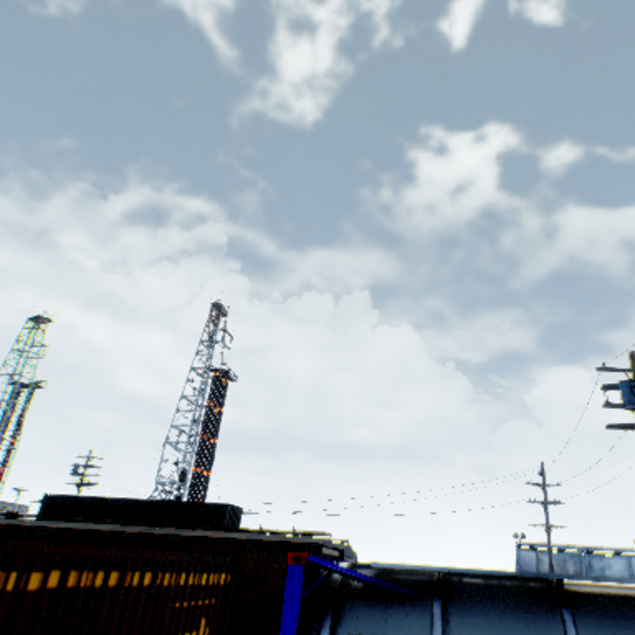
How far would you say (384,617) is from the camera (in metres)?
6.44

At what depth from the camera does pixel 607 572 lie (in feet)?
148

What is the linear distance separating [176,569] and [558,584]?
5.92m

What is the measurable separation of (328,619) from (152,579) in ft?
10.4

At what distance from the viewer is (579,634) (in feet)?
19.3

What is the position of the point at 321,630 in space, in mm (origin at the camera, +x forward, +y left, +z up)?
(6475, -112, -3742)

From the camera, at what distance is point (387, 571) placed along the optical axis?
283 inches

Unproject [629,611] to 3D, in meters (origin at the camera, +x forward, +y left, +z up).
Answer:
(5.99, -3.72, -3.49)

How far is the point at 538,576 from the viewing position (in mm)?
6159

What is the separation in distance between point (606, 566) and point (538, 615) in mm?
49591

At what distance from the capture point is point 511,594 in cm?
644

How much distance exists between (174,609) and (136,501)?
27921mm

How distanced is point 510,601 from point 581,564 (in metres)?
49.1

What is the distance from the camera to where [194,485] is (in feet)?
211

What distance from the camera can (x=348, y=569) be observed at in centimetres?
672

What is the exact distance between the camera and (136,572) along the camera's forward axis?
7.97 metres

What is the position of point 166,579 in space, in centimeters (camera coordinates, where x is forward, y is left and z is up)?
(876, 227, -411)
